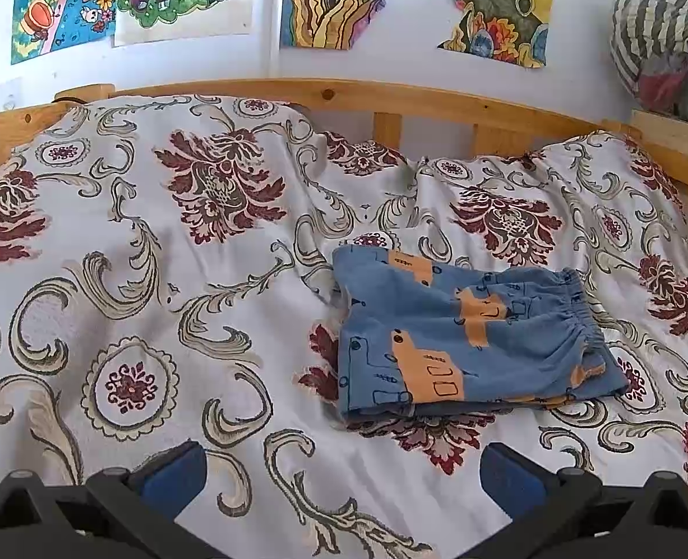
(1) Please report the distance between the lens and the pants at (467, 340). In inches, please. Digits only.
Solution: 12.0
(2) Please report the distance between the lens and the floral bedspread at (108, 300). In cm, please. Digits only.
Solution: 27.1
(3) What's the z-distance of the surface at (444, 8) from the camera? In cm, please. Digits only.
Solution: 69.5
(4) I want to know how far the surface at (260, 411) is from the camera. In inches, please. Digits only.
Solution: 9.7
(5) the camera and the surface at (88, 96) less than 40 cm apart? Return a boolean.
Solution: False
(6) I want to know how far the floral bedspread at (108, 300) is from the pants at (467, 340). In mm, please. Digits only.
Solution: 260
